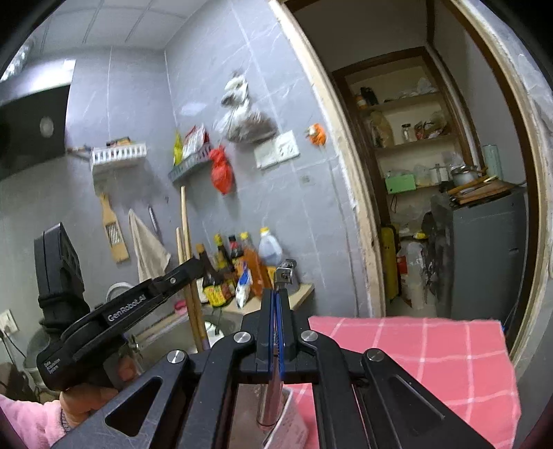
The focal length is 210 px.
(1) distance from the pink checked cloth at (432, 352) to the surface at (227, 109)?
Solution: 100.3 centimeters.
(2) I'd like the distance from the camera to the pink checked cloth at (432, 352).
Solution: 28.0 centimeters.
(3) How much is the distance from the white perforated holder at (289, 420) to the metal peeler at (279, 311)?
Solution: 19.0 centimeters.
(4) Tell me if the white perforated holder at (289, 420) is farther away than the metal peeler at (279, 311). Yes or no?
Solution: Yes.
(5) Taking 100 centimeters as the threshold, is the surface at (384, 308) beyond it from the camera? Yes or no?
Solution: No.
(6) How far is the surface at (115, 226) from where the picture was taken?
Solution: 68.2 centimeters.
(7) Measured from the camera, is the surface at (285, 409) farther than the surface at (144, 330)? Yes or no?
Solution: No.
